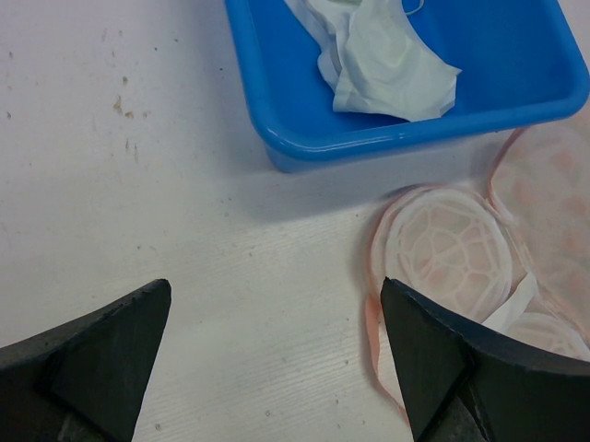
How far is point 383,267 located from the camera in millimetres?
342

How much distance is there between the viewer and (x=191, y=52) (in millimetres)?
378

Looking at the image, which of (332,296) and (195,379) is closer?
(195,379)

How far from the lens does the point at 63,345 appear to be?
0.263 ft

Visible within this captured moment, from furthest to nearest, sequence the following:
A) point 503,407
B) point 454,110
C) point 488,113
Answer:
point 454,110 → point 488,113 → point 503,407

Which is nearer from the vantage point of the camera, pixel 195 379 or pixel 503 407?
pixel 503 407

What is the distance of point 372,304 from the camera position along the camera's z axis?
1.168 ft

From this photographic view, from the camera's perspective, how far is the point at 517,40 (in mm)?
362

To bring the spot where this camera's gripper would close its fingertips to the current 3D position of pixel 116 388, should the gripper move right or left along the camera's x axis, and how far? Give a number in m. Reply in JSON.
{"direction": "left", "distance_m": 0.044}

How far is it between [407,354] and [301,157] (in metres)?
0.16

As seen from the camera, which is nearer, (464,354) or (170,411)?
(464,354)

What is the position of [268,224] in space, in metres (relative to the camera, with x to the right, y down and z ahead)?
(-0.032, 0.000, 0.356)

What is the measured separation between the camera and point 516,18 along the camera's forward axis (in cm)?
35.9

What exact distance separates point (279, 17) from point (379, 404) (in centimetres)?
42.7

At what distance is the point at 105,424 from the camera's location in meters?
0.10

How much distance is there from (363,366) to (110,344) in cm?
29.3

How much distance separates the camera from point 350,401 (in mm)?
337

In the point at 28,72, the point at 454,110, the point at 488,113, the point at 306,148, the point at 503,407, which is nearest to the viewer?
the point at 503,407

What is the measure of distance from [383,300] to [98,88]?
0.35 meters

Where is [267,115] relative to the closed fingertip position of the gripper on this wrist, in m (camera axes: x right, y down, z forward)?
(-0.014, -0.099, 0.097)

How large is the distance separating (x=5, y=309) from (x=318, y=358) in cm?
27.1

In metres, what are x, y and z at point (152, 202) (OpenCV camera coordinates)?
(-0.140, -0.021, 0.337)

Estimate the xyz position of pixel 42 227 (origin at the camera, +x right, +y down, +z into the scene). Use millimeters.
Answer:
(-227, 3, 313)

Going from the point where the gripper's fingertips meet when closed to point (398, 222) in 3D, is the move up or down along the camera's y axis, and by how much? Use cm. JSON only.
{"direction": "up", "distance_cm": 2.6}

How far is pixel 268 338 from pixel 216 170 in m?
0.17

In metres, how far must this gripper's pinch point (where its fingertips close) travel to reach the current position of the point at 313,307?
0.21

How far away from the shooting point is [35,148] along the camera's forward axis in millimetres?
326
